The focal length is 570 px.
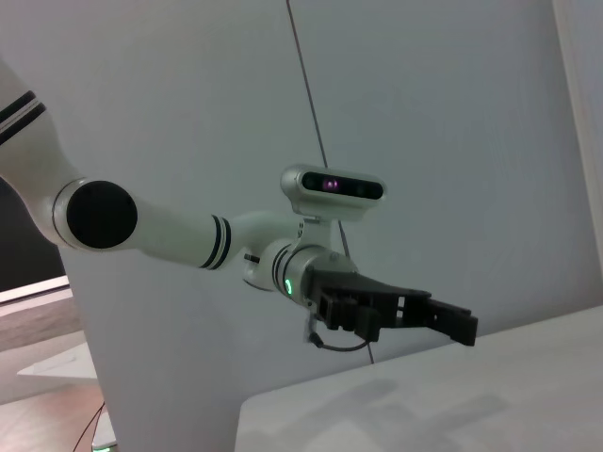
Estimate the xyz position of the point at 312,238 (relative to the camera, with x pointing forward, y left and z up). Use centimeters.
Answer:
(55.6, -0.4, -1.1)

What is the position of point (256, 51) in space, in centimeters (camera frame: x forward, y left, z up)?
(74.3, 6.6, 22.9)

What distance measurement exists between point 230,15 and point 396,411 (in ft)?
1.743

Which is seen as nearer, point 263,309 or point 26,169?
point 26,169

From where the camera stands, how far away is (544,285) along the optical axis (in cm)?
83.9

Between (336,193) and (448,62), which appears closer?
(336,193)

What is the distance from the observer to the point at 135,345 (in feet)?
2.520

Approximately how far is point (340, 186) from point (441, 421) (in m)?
0.291

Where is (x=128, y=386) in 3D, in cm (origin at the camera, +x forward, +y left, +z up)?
(77.3, 24.1, -21.4)

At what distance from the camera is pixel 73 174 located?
0.463m

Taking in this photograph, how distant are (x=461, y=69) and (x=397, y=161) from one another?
0.489 ft

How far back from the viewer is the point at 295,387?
2.613 ft

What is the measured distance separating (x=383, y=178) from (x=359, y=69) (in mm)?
150

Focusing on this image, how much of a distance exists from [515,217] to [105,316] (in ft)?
1.909

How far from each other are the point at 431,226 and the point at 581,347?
9.62 inches

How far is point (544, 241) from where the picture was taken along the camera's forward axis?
2.710ft

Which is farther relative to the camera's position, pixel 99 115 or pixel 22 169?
pixel 99 115

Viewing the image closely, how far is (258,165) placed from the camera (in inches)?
30.04

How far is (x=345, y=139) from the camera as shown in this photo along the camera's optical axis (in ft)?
2.534

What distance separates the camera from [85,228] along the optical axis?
1.488ft

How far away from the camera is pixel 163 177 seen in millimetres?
753
